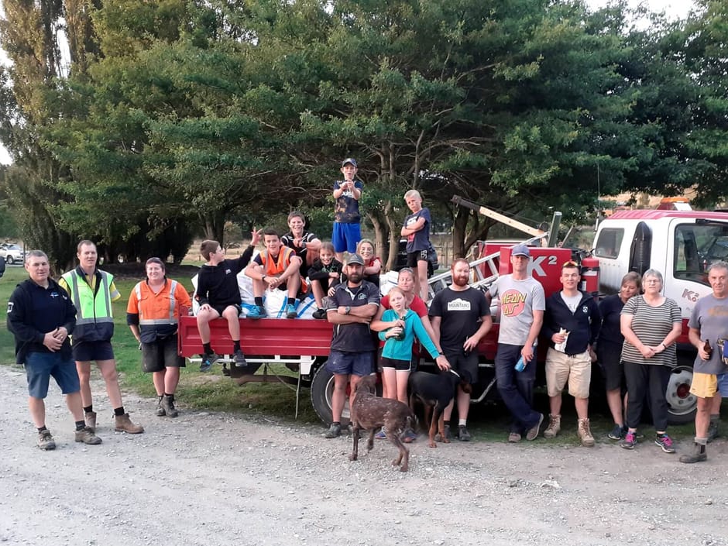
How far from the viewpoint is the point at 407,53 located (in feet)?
40.4

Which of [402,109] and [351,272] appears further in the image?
[402,109]

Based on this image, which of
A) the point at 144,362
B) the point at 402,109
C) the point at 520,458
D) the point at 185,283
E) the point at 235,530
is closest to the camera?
the point at 235,530

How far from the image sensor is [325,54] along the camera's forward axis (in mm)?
12788

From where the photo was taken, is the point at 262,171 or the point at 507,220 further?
the point at 262,171

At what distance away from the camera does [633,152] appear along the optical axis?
532 inches

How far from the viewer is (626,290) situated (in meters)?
6.01

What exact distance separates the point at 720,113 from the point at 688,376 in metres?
11.1

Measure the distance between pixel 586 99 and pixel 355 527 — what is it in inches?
438

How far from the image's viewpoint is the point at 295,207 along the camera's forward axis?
65.0 feet

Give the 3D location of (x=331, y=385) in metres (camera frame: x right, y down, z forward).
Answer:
(-0.31, 1.07, 6.36)

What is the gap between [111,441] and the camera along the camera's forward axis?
6007 mm

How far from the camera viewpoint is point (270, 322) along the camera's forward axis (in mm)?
6282

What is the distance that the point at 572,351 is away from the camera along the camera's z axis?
19.6 feet

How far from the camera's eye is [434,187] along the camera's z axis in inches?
667

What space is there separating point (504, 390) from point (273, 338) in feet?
7.21

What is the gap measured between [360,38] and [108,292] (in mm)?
7669

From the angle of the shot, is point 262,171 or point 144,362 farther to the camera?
point 262,171

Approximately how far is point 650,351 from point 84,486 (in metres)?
4.61

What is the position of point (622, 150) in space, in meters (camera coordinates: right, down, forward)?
(5.46, -2.59, 13.75)

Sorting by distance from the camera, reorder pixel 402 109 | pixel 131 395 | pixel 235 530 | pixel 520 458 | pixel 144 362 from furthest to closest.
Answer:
pixel 402 109
pixel 131 395
pixel 144 362
pixel 520 458
pixel 235 530

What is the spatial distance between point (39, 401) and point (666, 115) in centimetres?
1448

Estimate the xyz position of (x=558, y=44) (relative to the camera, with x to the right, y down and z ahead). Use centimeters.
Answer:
(345, -406, 1162)
